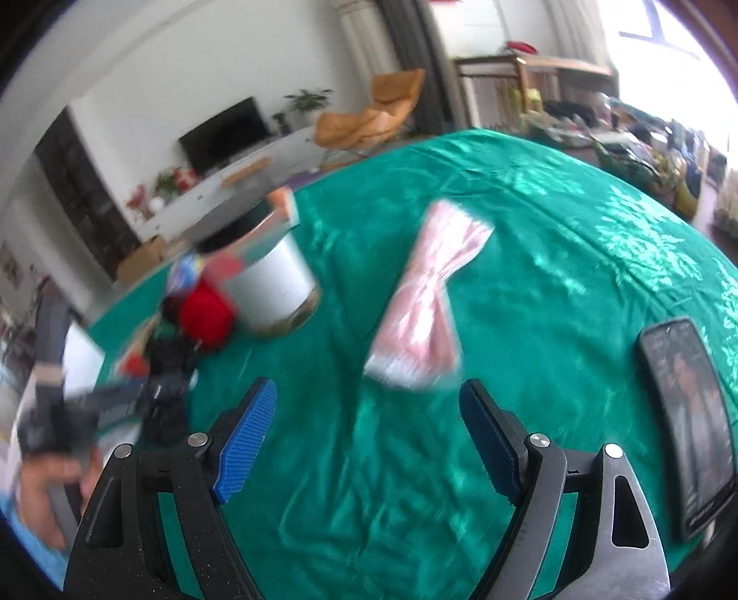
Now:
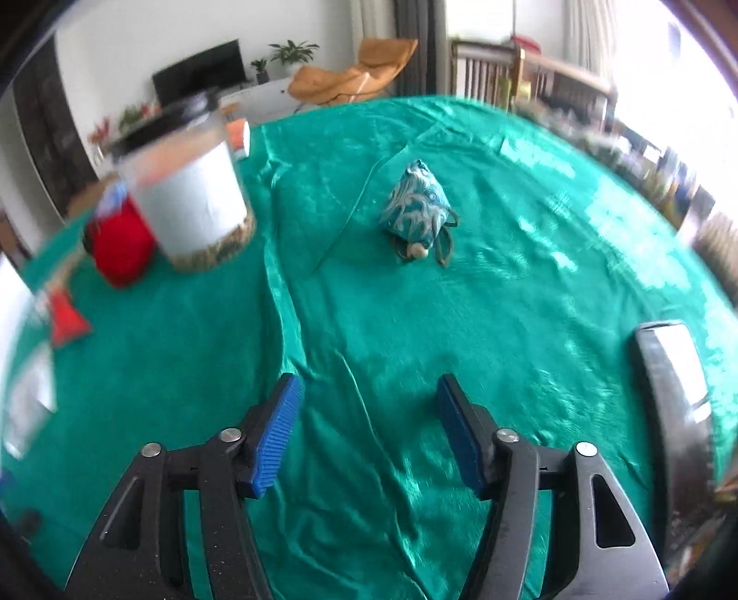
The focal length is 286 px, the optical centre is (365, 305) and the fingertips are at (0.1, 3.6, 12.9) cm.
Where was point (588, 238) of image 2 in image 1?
[597, 257]
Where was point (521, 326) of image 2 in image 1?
[537, 352]
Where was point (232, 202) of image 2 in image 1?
[299, 281]
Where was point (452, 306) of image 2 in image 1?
[481, 344]
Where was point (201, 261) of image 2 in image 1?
[279, 328]
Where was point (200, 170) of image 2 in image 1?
[272, 261]
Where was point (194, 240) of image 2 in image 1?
[272, 313]
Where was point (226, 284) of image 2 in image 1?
[304, 344]
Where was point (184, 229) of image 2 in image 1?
[263, 306]
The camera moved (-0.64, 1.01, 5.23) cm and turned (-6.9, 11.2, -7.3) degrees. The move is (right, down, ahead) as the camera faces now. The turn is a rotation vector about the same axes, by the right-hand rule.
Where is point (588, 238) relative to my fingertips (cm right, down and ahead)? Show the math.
In image 1: (597, 257)
Lens distortion: too large to triangulate
Estimated depth ≈ 17.8 cm
Right of the camera ≈ 18.5 cm
Down from the camera ≈ -5.5 cm
From the fingertips = (right, down, depth) − fingertips = (18.5, -5.5, 17.8) − (0.1, 3.6, 12.9) = (18.4, -9.1, 4.9) cm
Is that point where the fingertips would close? no
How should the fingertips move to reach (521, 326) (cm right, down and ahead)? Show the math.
In image 1: (537, 352)
Lens distortion: too large to triangulate
Estimated depth ≈ 13.9 cm
Right of the camera ≈ 8.5 cm
Down from the camera ≈ 1.1 cm
From the fingertips = (right, down, depth) − fingertips = (8.5, 1.1, 13.9) − (0.1, 3.6, 12.9) = (8.4, -2.5, 1.0) cm
Is that point where the fingertips would close? no
